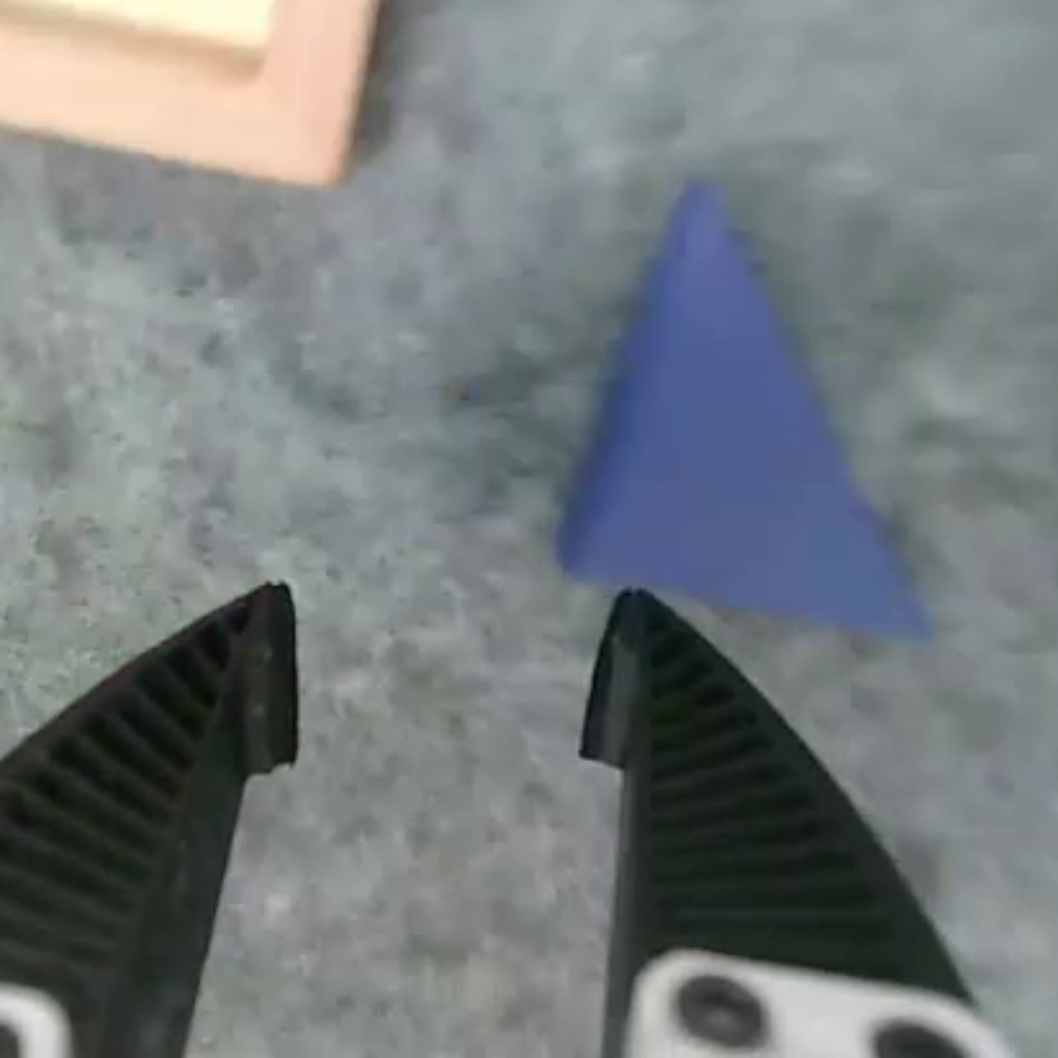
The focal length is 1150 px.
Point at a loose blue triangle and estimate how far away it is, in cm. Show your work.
Location: (720, 430)
Endpoints: (557, 531), (823, 402)
Apparent span = sqrt((823 - 557)^2 + (531 - 402)^2) = 296 px
Physical span ≈ 3.6 cm
Distance = focal length * physical span / apparent span = 1150 * 3.6 / 296 = 14.0 cm
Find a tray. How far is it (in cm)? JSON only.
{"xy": [306, 83], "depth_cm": 12.3}
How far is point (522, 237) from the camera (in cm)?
13.5
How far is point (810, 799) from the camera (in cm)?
9.9
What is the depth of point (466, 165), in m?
0.13
